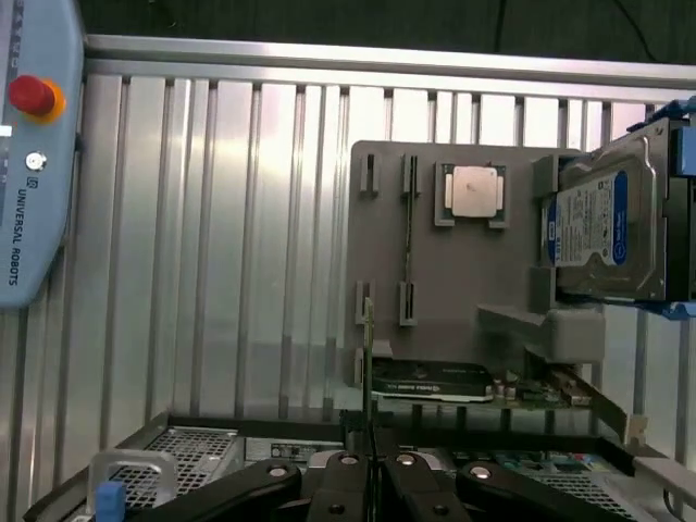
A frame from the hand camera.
Q1. what depth is the spot at pixel (x=688, y=324) at
A1. Approximately 0.385 metres.

Q2. Depth of the spot at pixel (x=264, y=371) from the viewer?
A2. Approximately 0.381 metres.

Q3. Compare the depth of the spot at pixel (x=532, y=125) and the spot at pixel (x=310, y=38). Which is farther?
A3. The spot at pixel (x=310, y=38).

Q4. Estimate depth: the spot at pixel (x=496, y=209).
A4. Approximately 0.361 metres.

Q5. depth from camera for the spot at pixel (x=645, y=398)
A5. Approximately 0.383 metres.

Q6. How far is the spot at pixel (x=605, y=390) from me, looking through this camera?
A6. Approximately 0.382 metres.

Q7. Between the spot at pixel (x=496, y=209) and the spot at pixel (x=310, y=38), what's the distance?
A7. Approximately 1.091 metres.

